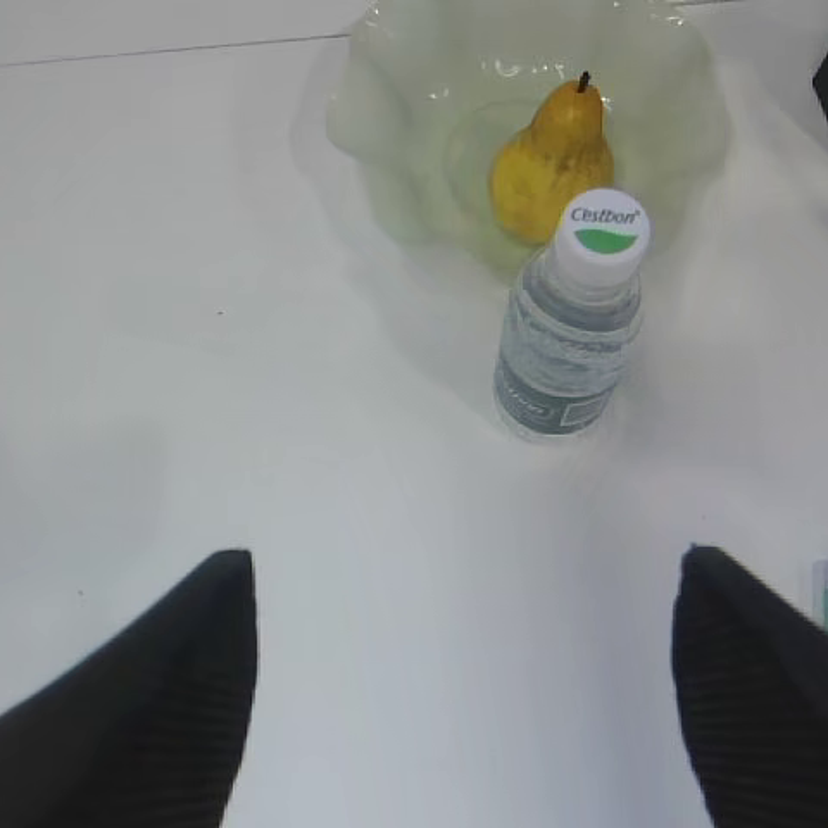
Turned upside down, would this picture show the bottle at pixel <573, 314> on the gripper's right?
A: yes B: no
Answer: B
If you stood beside the camera facing the same way as the lens, which side is the yellow pear on, right or left?
A: left B: right
Answer: B
If an object at the centre and the bottle at pixel <573, 314> were listed from left to right, would the bottle at pixel <573, 314> be listed after or before the centre object?
A: after B: before
Answer: A
